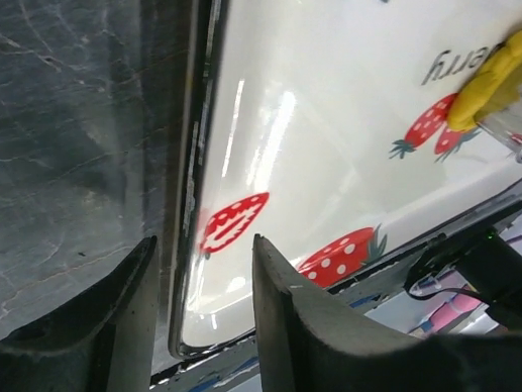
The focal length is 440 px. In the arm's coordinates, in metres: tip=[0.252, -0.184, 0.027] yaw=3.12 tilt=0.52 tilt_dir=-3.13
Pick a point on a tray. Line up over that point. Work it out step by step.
Tray: at (203, 252)
Going straight down, the gripper lands at: (175, 200)
Error right in the image ~ 0.010 m
Error up in the image ~ -0.037 m
Image right, in the arm's axes = (cos(yaw), sin(yaw)) = (cos(3.12), sin(3.12)) = (-1.000, 0.022)
Image up, in the arm's axes = (-sin(yaw), cos(yaw)) = (-0.022, -1.000)
Move = error right * image right + error up * image up = 0.010 * (-1.000, 0.022) + (-0.037) * (-0.022, -1.000) = (-0.009, 0.037) m
Target = tip + move = (0.252, -0.184) + (-0.009, 0.037) = (0.243, -0.147) m
Length of the move = sqrt((-0.009)**2 + 0.037**2) = 0.038 m
Lined up already (within 0.02 m)? 0.038 >= 0.02, so no
